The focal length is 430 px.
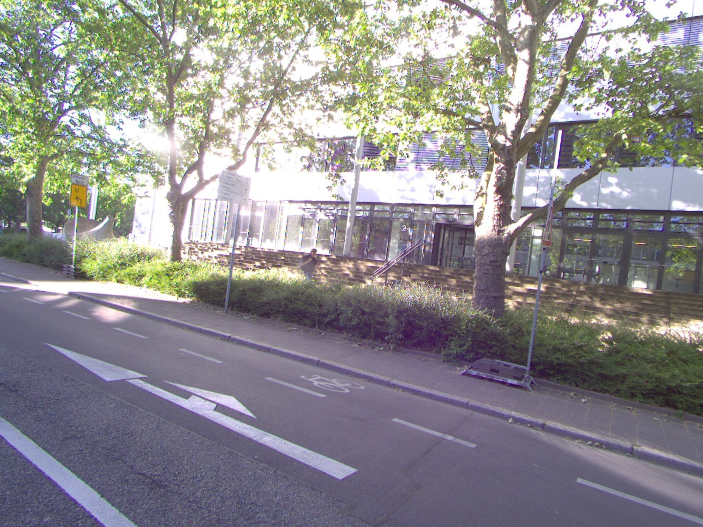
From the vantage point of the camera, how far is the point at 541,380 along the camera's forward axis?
7370 millimetres

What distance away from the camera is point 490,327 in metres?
8.11

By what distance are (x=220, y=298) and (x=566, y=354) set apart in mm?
8541

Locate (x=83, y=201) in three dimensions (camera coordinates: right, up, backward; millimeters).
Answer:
(-9512, 2112, -15551)

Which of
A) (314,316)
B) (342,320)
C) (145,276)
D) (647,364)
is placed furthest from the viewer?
(145,276)

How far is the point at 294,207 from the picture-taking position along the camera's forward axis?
28.2 metres

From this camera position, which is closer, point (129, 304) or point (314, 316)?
point (314, 316)

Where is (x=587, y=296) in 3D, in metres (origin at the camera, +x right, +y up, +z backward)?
(7.65, -1.04, -13.96)

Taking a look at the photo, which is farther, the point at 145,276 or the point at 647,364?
the point at 145,276

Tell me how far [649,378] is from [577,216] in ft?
60.0

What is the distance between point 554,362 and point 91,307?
33.7ft

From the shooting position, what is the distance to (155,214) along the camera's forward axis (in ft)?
95.8

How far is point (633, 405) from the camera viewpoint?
6606mm

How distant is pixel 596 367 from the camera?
7219 mm

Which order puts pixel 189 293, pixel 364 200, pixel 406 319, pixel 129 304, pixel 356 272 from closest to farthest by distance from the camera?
pixel 406 319
pixel 129 304
pixel 189 293
pixel 356 272
pixel 364 200

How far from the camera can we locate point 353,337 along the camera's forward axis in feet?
30.9

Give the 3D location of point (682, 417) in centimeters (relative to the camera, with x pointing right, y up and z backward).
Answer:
(486, -217, -626)

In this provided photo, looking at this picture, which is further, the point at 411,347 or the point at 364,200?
the point at 364,200

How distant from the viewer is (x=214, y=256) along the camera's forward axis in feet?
75.8

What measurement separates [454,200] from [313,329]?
14.1 metres

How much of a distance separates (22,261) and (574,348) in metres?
20.8

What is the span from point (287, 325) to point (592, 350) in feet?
21.1

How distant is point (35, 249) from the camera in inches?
690
